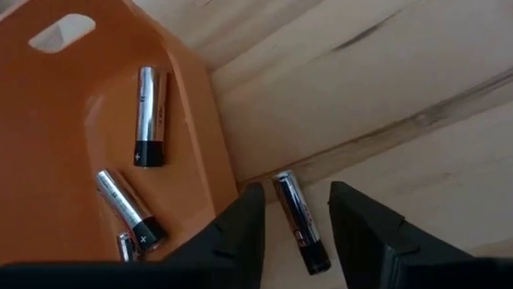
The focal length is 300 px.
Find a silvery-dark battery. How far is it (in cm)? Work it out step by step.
Position in the image: (312, 250)
Edge pixels: (281, 172), (321, 272)
Size in pixels = sqrt((321 - 281)**2 + (272 - 172)**2) = 108 px
Real size ~ 4.6 cm
Distance = focal length * real size / size in pixels = 300 * 4.6 / 108 = 12.8 cm
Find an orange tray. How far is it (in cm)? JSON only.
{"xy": [52, 100], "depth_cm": 15.9}
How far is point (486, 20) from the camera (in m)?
0.108
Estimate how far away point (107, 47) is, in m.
0.145
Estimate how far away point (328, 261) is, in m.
0.128
